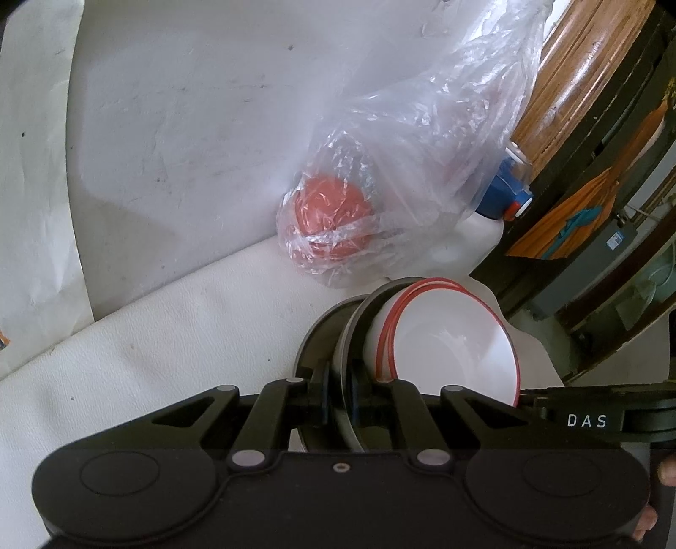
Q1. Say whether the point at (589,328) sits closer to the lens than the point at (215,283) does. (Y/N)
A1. N

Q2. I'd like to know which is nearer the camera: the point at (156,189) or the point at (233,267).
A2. the point at (156,189)

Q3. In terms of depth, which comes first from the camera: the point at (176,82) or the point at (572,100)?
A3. the point at (176,82)

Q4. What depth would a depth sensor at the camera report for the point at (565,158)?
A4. approx. 0.407 meters

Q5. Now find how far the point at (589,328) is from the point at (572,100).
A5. approx. 2.248 meters

